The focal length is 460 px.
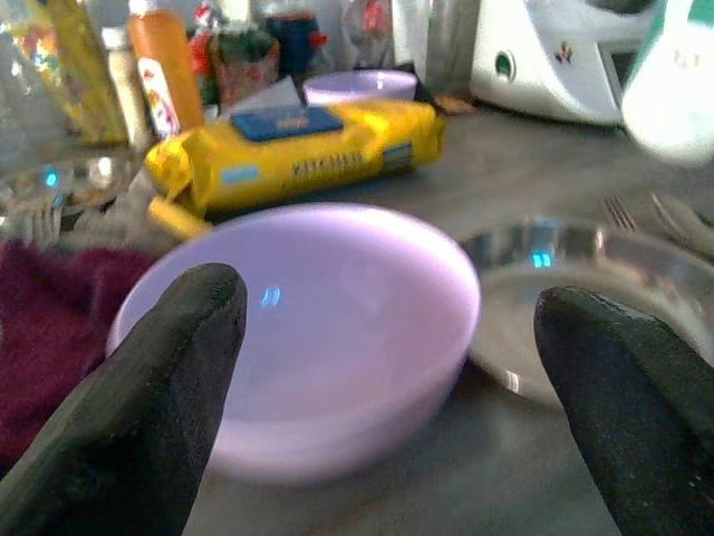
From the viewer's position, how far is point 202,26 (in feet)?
1.64

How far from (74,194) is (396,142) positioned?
289mm

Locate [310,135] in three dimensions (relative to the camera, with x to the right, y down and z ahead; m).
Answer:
(-0.044, -0.113, 0.390)

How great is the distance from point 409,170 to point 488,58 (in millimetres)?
268

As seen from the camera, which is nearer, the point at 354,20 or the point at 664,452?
the point at 664,452

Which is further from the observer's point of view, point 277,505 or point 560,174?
point 560,174

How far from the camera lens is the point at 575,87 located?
507 mm

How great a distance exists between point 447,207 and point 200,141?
0.20 meters

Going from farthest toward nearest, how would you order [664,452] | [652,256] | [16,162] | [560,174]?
1. [16,162]
2. [560,174]
3. [652,256]
4. [664,452]

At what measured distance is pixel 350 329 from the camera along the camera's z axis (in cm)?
22.3

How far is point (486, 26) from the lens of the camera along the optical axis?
23.24 inches

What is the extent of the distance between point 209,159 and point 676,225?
343 millimetres

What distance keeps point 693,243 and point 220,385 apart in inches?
13.21

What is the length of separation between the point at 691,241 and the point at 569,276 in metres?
0.11

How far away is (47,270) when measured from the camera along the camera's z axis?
0.726ft

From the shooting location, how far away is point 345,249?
23.8cm

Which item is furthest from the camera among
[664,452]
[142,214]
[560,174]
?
[560,174]

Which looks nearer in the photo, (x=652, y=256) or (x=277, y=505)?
(x=277, y=505)

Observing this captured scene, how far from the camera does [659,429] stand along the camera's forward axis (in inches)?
2.51

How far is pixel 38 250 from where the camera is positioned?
0.735 ft

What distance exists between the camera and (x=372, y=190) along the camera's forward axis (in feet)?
1.34

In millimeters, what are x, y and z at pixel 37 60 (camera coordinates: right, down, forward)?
(-350, -224, 489)

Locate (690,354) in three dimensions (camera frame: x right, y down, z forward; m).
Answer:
(0.050, 0.013, 0.068)
